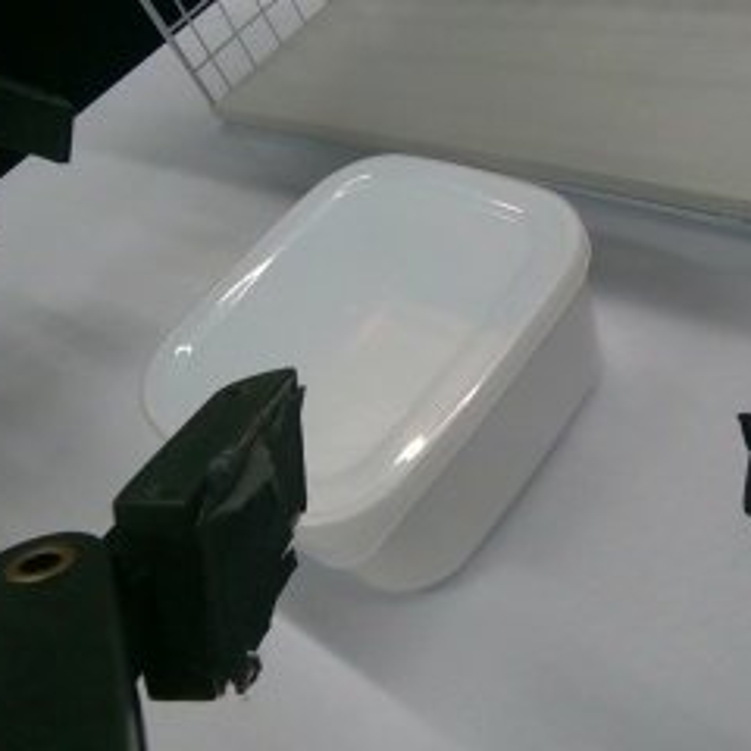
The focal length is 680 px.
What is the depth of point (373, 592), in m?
0.22
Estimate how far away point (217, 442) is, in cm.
7.8
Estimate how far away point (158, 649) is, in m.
0.07
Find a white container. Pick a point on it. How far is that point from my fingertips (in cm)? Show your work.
Where the fingertips would meet: pixel (522, 414), depth ≈ 11.2 cm
White container: pixel (408, 289), depth ≈ 20.2 cm
Forward = object depth − fingertip depth = 20.2 − 11.2 = 9.0 cm
Right of the fingertips ≈ -2.7 cm
Down from the fingertips ≈ -3.2 cm
Distance = √(forward² + right² + down²) = √(9.0² + (-2.7)² + (-3.2)²) = 9.9 cm
